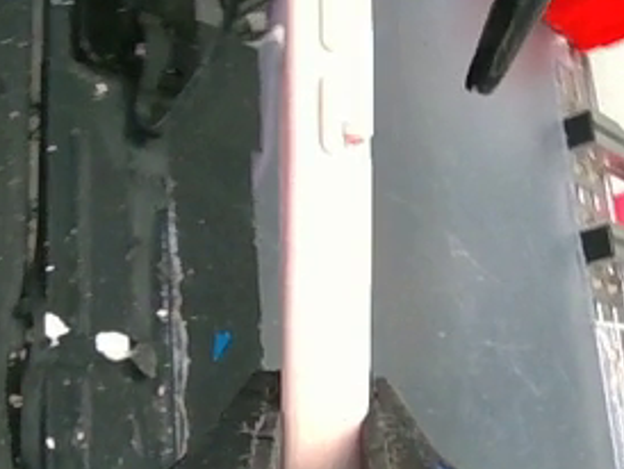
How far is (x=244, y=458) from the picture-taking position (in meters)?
0.100

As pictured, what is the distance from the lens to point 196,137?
1.484ft

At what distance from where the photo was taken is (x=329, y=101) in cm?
12.0

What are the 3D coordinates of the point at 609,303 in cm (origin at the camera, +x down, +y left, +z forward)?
(6.0, -25.8, 76.4)

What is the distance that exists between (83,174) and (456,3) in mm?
403

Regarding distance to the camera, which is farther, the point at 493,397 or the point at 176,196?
the point at 493,397

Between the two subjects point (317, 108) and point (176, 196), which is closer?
point (317, 108)

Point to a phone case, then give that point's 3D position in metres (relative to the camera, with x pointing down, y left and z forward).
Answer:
(324, 71), at (-0.022, -0.002, 0.121)

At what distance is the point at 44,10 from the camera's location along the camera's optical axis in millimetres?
407

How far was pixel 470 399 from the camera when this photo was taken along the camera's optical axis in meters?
0.569

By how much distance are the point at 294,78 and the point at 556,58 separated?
74.9 centimetres

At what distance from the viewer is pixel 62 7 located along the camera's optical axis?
1.355 ft

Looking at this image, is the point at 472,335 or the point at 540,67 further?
the point at 540,67

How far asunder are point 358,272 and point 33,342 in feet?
0.888

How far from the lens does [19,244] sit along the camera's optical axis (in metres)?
0.367

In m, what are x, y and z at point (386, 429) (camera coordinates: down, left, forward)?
(0.025, -0.009, 0.111)

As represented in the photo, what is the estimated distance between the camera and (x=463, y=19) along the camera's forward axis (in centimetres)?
70.7

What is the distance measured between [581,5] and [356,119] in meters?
0.741
